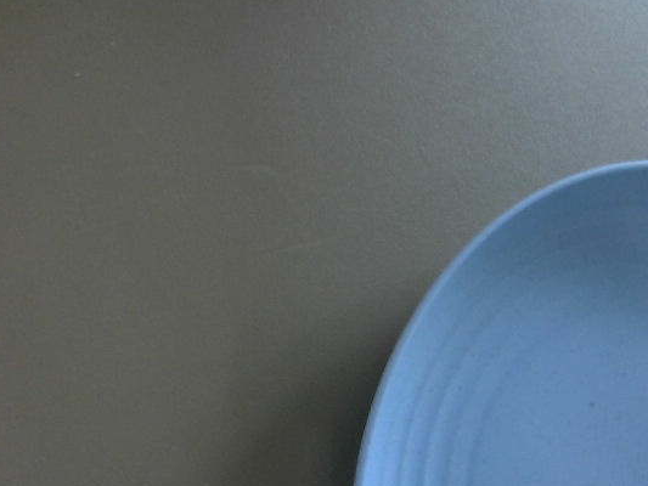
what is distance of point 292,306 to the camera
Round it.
Roughly 18cm from the viewpoint.

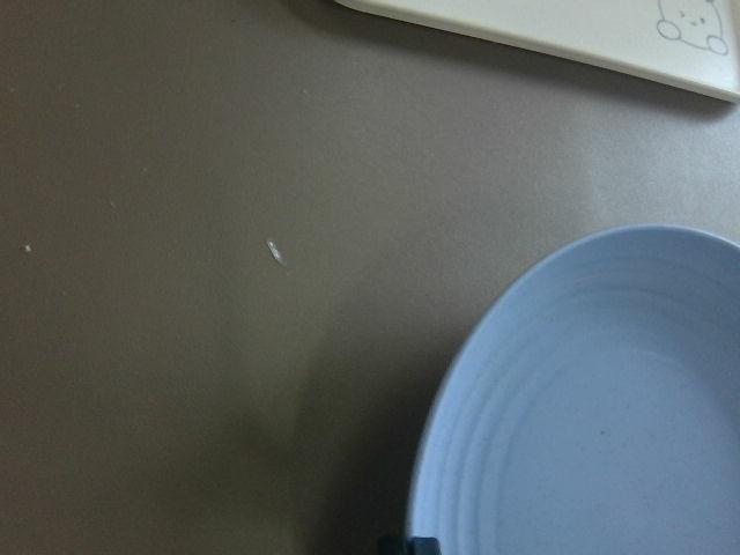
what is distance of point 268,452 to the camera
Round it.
Roughly 18cm from the viewpoint.

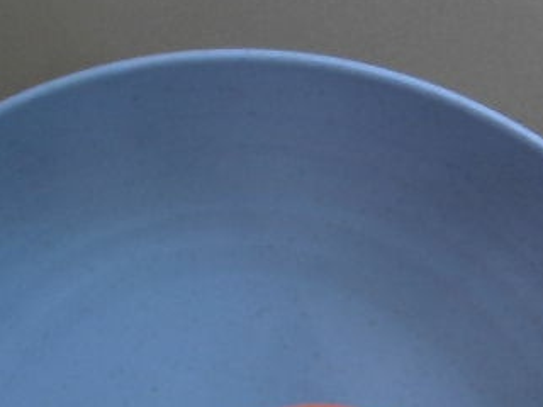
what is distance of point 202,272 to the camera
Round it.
Roughly 19cm from the viewpoint.

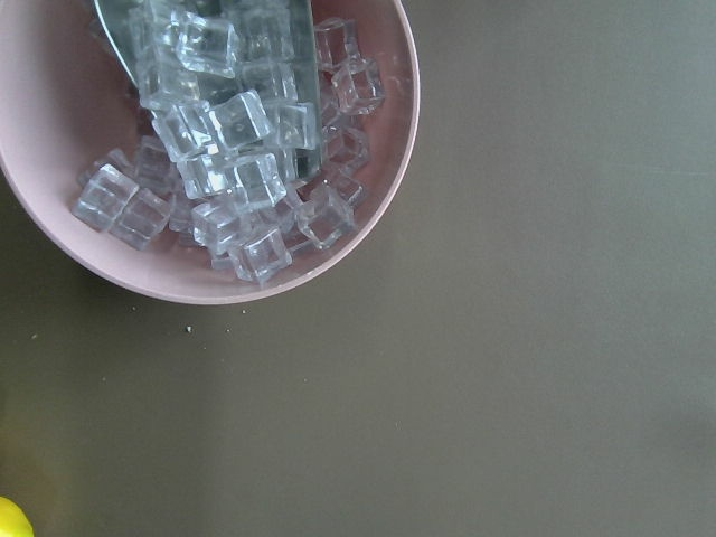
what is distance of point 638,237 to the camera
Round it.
Roughly 36cm from the viewpoint.

